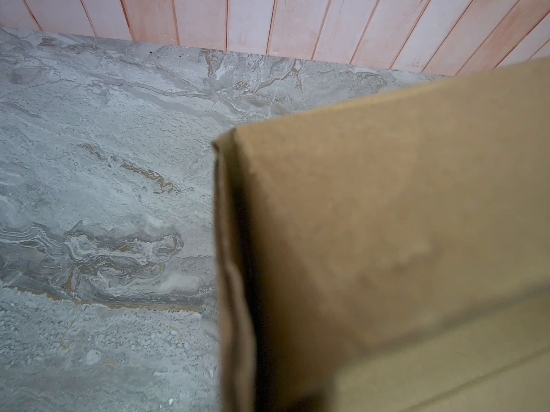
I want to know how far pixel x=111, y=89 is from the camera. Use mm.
286 mm

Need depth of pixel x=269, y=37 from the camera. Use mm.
363 mm

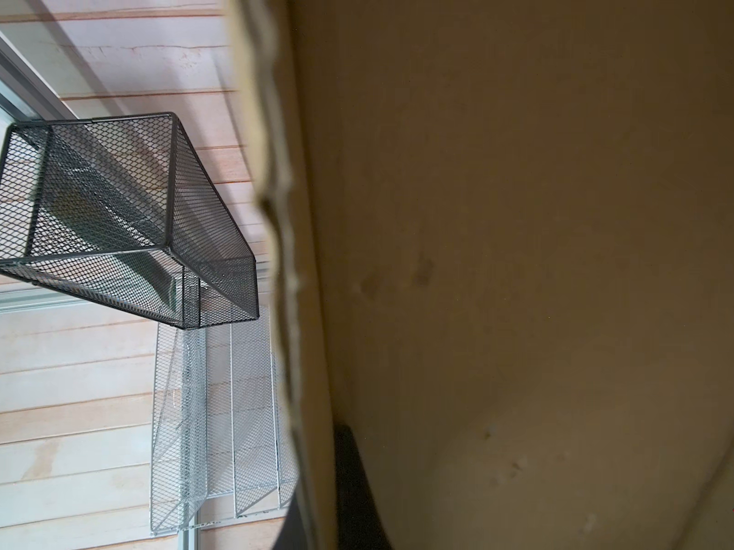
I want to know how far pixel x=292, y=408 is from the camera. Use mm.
67 mm

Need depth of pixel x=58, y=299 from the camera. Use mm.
581 mm

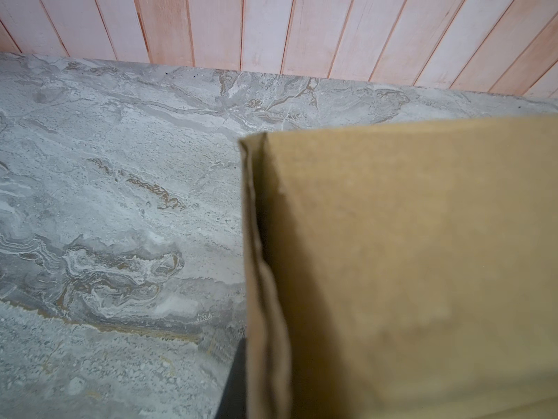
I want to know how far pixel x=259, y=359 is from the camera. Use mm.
80 mm

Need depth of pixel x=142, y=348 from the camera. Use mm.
168 mm

